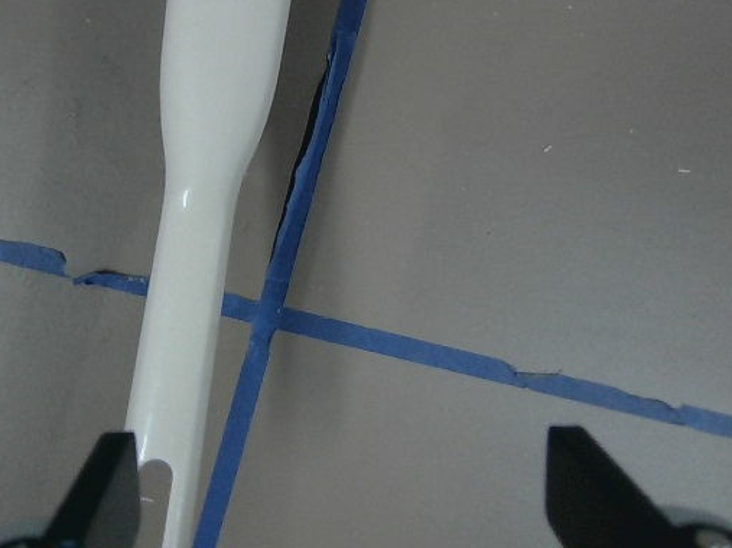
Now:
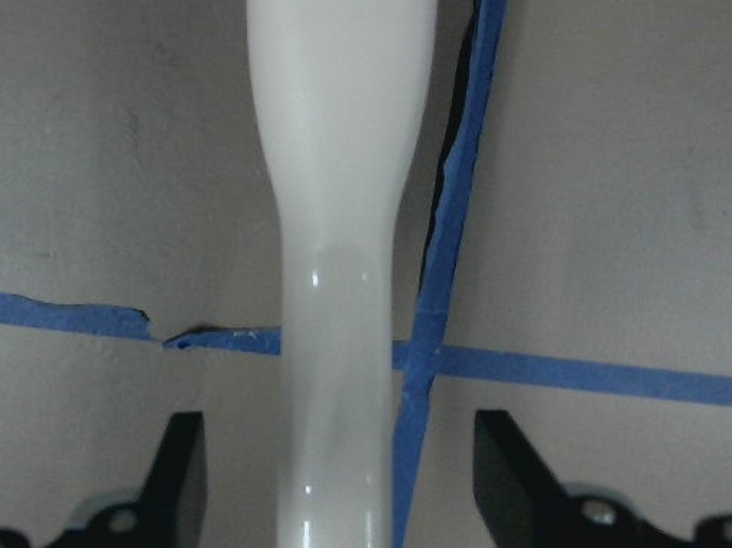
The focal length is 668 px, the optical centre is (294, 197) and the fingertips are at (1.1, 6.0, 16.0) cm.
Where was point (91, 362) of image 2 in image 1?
[15, 288]
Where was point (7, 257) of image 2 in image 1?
out of view
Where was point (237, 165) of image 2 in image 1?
[149, 152]
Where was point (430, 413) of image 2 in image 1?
[269, 359]
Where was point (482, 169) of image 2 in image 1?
[323, 179]
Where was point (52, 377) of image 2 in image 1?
out of view
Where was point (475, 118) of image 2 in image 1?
[321, 140]
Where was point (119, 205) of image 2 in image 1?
[57, 169]
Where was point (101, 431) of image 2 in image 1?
[13, 346]
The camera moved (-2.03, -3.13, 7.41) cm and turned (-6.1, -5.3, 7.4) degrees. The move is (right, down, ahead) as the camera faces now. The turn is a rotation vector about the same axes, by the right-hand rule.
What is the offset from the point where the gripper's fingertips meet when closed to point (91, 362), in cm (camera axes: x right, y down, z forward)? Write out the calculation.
Same point in image 1: (15, 288)
Lens distortion: small
Corrected for the turn = (15, 288) rotated by (6.1, 5.3, -7.4) degrees = (96, 244)
Shift in y = 244 - 362 = -118 px
Pixels from centre = 244 - 197 = 47 px
Depth = (focal length * move down - pixels from centre * move ahead) / shift = (668 * (-3.13) - 47 * 7.41) / (-118) = (-2090.84 - 348.27) / (-118) = -2439.11 / (-118) = 20.7 cm
Right of the camera = (x - centre x) * depth / focal length = (91 - 294) * 20.7 / 668 = -6.3 cm
Down from the camera = (y - centre y) * depth / focal length = (362 - 197) * 20.7 / 668 = 5.1 cm
Offset = (right, down, depth) - fingertips = (-6.3, 5.1, 20.7) - (1.1, 6.0, 16.0) = (-7.4, -0.9, 4.7) cm
Between the fingers? no
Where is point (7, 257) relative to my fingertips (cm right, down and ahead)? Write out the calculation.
Same point in image 1: out of view, so can't triangulate
Depth by eye ≈ 19.8 cm
Right of the camera = (x - centre x) * depth / focal length = (7 - 294) * 19.8 / 668 = -8.5 cm
Down from the camera = (y - centre y) * depth / focal length = (257 - 197) * 19.8 / 668 = 1.8 cm
Offset = (right, down, depth) - fingertips = (-8.5, 1.8, 19.8) - (1.1, 6.0, 16.0) = (-9.6, -4.2, 3.8) cm
Between the fingers? no
